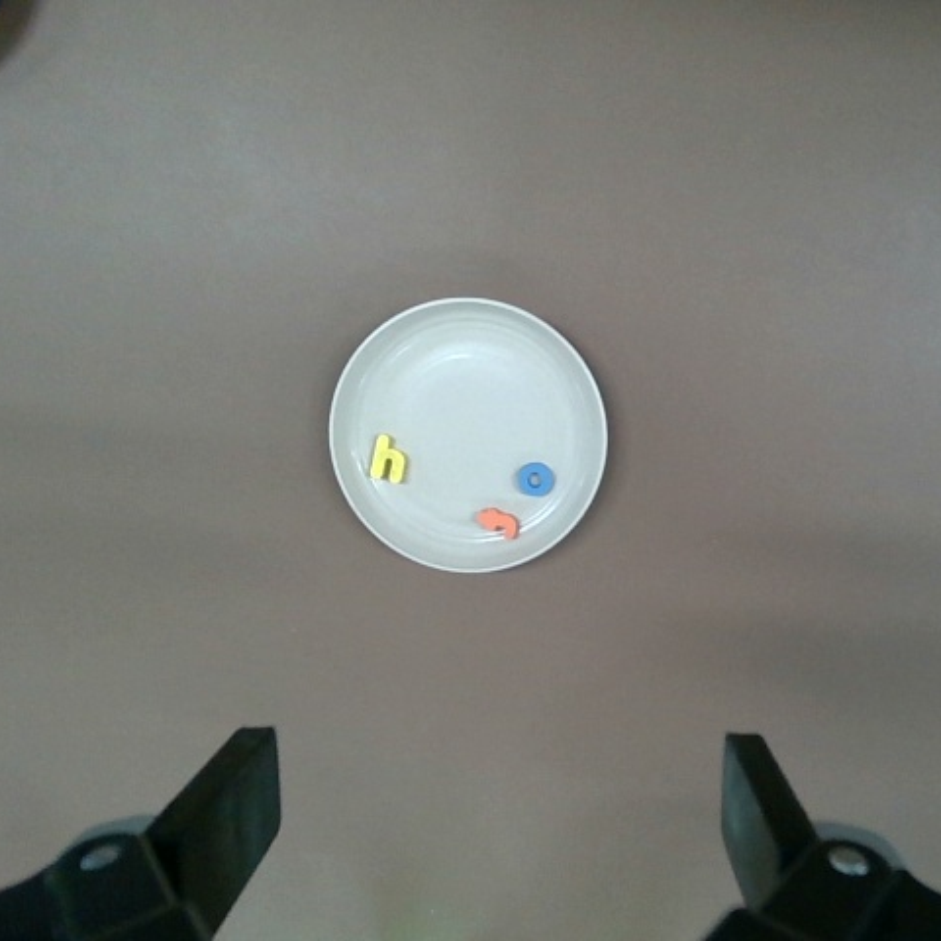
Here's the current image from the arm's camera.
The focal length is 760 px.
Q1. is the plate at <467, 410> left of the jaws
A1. yes

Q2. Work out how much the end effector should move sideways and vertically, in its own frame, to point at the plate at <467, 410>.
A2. left 0.052 m; up 0.060 m

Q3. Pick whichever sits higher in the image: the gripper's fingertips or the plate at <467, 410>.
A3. the plate at <467, 410>

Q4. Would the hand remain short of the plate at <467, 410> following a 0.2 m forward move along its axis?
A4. yes

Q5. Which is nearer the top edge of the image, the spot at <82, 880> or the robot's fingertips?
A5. the robot's fingertips

